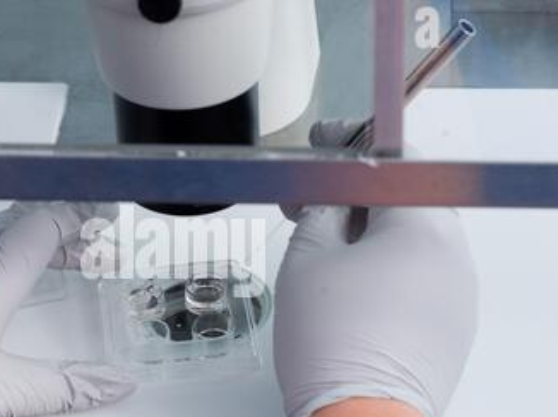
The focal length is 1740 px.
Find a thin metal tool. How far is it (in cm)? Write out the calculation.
Location: (411, 94)
Edge pixels: (348, 240), (461, 19)
Size in the image = √((461 - 348)² + (240 - 19)²) = 248 px
Physical size ≈ 11.3 cm
Depth = focal length · physical size / size in the image = 1740 · 11.3 / 248 = 79.3 cm
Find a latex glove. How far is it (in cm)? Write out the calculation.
Location: (373, 308)
Edge pixels: (350, 127), (353, 397)
Size in the image = √((353 - 350)² + (397 - 127)²) = 270 px
Physical size ≈ 13.3 cm
Depth = focal length · physical size / size in the image = 1740 · 13.3 / 270 = 85.7 cm
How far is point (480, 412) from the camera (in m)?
0.888
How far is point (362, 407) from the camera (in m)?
0.825
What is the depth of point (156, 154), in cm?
66.8
